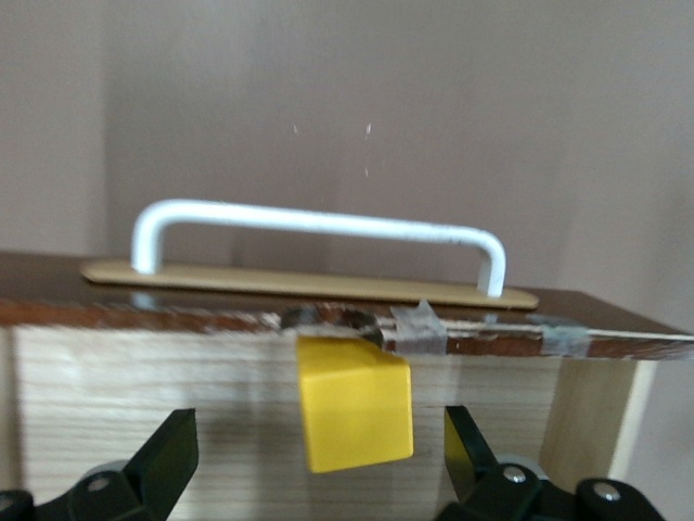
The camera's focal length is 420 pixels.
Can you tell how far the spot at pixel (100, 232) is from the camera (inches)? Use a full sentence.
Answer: The spot at pixel (100, 232) has a depth from the camera of 11.9 in.
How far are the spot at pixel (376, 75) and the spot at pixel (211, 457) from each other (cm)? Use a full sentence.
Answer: The spot at pixel (376, 75) and the spot at pixel (211, 457) sit about 27.1 cm from each other.
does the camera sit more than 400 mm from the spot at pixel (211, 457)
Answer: no
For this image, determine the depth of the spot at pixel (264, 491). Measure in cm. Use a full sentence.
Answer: From the lens, the spot at pixel (264, 491) is about 23.7 cm away.
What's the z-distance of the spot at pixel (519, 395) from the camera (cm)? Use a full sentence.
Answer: The spot at pixel (519, 395) sits 24.1 cm from the camera.
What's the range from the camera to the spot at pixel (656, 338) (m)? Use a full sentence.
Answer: The range from the camera to the spot at pixel (656, 338) is 0.176 m.
